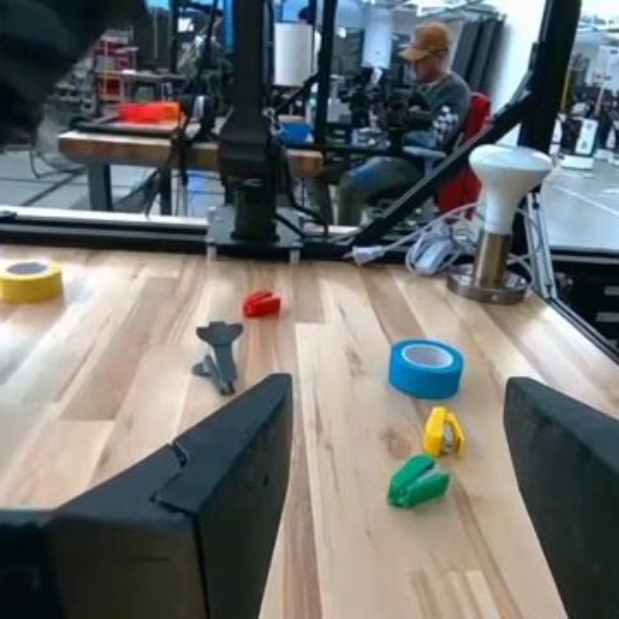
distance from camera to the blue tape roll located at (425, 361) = 19 inches
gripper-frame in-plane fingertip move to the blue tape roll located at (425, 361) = Right 2 inches and down 6 inches
